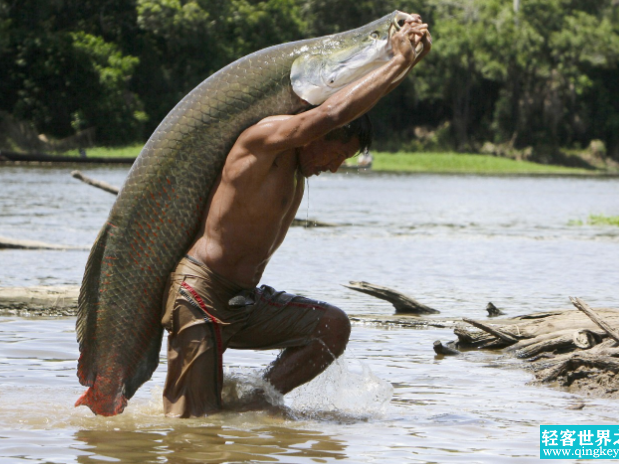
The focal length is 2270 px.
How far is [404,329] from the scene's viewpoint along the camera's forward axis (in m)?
17.8

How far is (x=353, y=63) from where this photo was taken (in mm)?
9909

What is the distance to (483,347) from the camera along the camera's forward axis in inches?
625

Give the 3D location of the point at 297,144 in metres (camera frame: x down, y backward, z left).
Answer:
(-0.38, -9.75, 0.05)

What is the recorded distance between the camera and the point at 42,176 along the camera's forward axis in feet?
233

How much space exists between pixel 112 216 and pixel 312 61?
48.2 inches

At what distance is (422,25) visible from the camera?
32.5 ft

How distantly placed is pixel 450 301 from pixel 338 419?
34.3 ft

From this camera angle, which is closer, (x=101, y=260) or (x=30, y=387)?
(x=101, y=260)

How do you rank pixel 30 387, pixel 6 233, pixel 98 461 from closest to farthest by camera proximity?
pixel 98 461 → pixel 30 387 → pixel 6 233

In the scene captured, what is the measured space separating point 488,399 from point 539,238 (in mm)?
25384

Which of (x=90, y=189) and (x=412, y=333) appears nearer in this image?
(x=412, y=333)

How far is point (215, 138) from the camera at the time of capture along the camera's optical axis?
10.2 m

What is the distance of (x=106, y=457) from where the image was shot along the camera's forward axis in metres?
9.73

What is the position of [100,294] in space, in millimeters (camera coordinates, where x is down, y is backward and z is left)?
(290, -10513, 969)

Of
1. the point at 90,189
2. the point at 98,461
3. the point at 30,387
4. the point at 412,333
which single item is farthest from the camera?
the point at 90,189

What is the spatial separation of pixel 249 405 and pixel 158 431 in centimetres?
73

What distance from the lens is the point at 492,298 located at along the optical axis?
74.0 ft

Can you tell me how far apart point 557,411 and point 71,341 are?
4932 millimetres

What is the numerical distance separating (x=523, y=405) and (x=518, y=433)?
4.49 feet

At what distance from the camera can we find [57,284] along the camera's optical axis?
73.4ft

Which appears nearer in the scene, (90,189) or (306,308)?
(306,308)

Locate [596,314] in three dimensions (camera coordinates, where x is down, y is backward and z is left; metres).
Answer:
(0.49, -13.57, -1.71)
